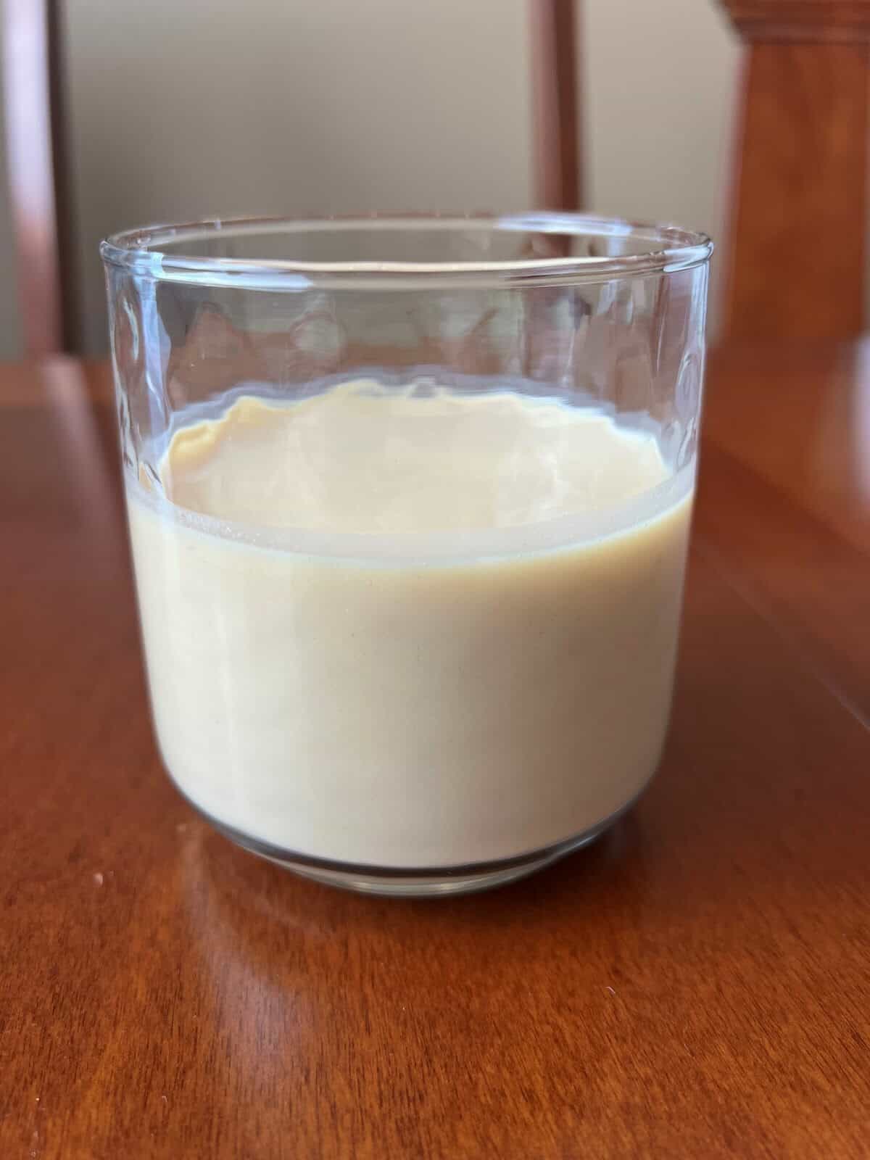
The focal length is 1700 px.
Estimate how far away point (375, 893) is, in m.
0.249
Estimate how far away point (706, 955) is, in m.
0.236
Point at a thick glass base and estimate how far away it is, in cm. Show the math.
Position in the image: (411, 876)
Edges: (220, 831), (634, 803)
Span in pixels = sqrt((634 - 220)**2 + (831 - 803)**2) = 415 px
Actual span ~ 6.0 cm
Distance = focal length * actual span / span in pixels = 1700 * 6.0 / 415 = 24.6 cm
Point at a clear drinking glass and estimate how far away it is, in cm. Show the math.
Position in the image: (407, 529)
Edges: (403, 218), (417, 891)
Span in pixels = sqrt((417 - 403)**2 + (891 - 218)**2) = 673 px
Actual span ~ 9.5 cm
Distance = focal length * actual span / span in pixels = 1700 * 9.5 / 673 = 24.0 cm
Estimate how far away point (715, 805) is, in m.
0.272
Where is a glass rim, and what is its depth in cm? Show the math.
Position in the image: (392, 272)
Edges: (100, 253), (713, 249)
Span in pixels = sqrt((713 - 100)**2 + (253 - 249)**2) = 613 px
Actual span ~ 8.1 cm
Distance = focal length * actual span / span in pixels = 1700 * 8.1 / 613 = 22.5 cm
